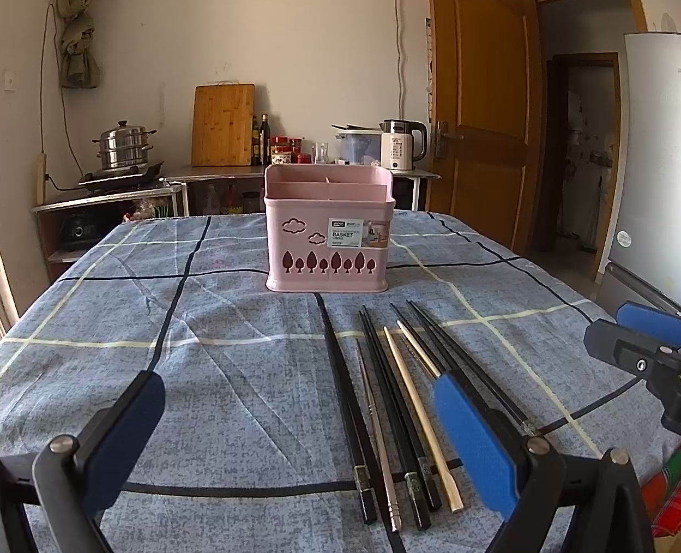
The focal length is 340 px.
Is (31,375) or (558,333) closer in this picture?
(31,375)

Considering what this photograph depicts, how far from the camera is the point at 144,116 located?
4.545ft

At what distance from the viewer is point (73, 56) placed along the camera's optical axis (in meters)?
1.016

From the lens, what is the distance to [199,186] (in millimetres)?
1476

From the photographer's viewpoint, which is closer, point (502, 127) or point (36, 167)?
point (36, 167)

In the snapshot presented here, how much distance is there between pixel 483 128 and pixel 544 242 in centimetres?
202.8

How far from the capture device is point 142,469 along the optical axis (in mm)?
151

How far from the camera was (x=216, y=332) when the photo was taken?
0.976 feet

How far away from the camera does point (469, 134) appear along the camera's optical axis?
59.19 inches

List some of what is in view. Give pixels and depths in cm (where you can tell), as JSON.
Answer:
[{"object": "cutting board", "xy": [223, 125], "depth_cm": 147.9}, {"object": "steamer pot", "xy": [124, 146], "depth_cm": 115.1}, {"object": "kettle", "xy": [403, 145], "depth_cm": 135.2}, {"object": "fridge", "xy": [673, 164]}]

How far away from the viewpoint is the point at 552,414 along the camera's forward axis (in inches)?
8.46

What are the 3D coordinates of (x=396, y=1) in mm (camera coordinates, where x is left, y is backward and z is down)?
(-388, -1442, -1575)

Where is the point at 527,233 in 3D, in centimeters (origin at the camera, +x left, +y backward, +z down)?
(-117.9, -185.8, -26.3)

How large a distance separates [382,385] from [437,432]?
59 millimetres

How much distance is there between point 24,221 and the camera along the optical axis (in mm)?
912

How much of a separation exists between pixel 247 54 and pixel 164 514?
1.844 m

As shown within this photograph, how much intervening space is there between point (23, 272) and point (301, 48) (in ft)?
5.663

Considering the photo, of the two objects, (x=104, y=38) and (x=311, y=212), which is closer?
(x=311, y=212)
